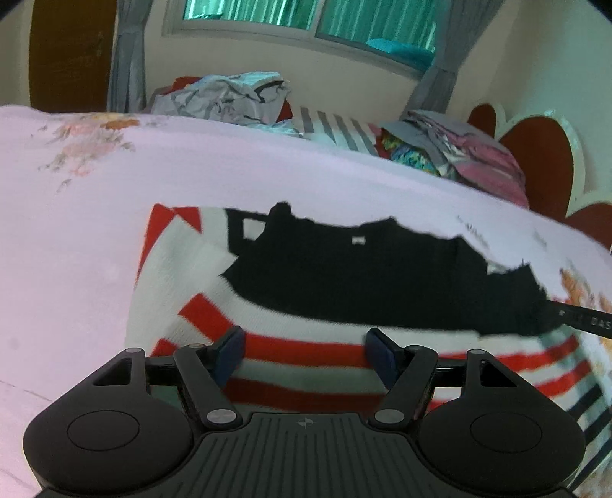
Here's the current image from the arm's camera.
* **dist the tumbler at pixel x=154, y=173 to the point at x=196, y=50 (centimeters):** Not in view
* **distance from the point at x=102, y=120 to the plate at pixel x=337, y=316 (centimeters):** Not in view
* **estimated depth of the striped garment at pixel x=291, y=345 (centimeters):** 16.4
